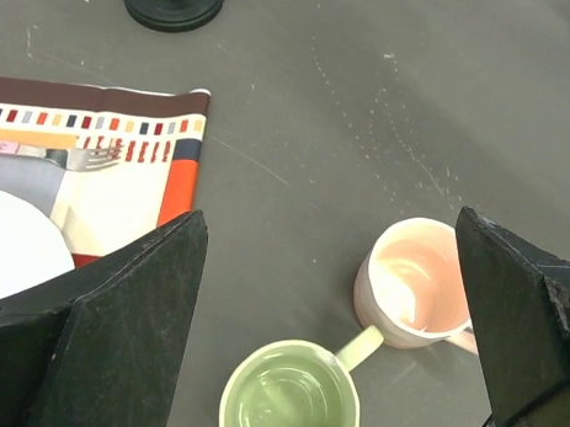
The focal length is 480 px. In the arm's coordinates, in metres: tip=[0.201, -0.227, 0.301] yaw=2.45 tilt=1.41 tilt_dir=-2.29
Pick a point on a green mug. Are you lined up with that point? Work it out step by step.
Green mug: at (288, 399)
Going straight down, the gripper lands at: (295, 340)
Gap right in the picture ≈ 0.000 m
Gap up in the picture ≈ -0.028 m
Picture right, in the arm's axes = (cos(yaw), sin(yaw)) = (cos(2.45), sin(2.45)) = (-0.770, 0.638)
Picture up, in the arm's axes = (-sin(yaw), cos(yaw)) = (-0.638, -0.770)
Move = gap right · picture right + gap up · picture up = 0.000 · (-0.770, 0.638) + (-0.028) · (-0.638, -0.770) = (0.018, 0.022) m
Target = tip + move = (0.201, -0.227) + (0.018, 0.022) = (0.219, -0.205) m
Distance to move = √(0.018² + 0.022²) = 0.028 m
Lined up (within 0.02 m)? 0.028 ≥ 0.02, so no
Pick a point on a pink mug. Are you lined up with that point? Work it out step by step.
Pink mug: at (409, 292)
Going straight down, the gripper lands at: (295, 340)
Gap right in the picture ≈ 0.104 m
Gap up in the picture ≈ 0.058 m
Picture right, in the arm's axes = (cos(yaw), sin(yaw)) = (cos(2.45), sin(2.45)) = (-0.770, 0.638)
Picture up, in the arm's axes = (-sin(yaw), cos(yaw)) = (-0.638, -0.770)
Move = gap right · picture right + gap up · picture up = 0.104 · (-0.770, 0.638) + 0.058 · (-0.638, -0.770) = (-0.117, 0.022) m
Target = tip + move = (0.201, -0.227) + (-0.117, 0.022) = (0.084, -0.205) m
Distance to move = √((-0.117)² + 0.022²) = 0.119 m
Lined up (within 0.02 m)? 0.119 ≥ 0.02, so no
